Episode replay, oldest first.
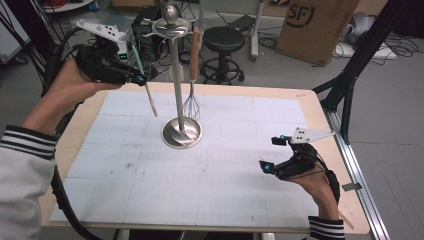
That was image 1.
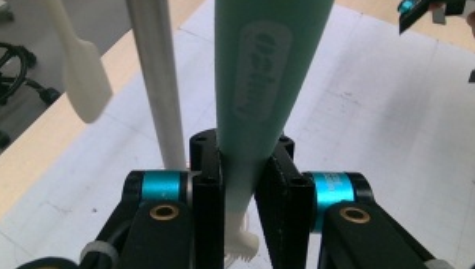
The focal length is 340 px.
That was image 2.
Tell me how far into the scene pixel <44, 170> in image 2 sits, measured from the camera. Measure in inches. 16.8
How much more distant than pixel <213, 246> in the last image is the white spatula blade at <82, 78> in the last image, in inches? 5.0
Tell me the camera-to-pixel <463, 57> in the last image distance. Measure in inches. 22.5
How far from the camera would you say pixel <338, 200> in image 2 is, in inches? 3.3
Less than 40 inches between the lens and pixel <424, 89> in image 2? yes
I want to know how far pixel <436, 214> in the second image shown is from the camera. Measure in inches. 16.8
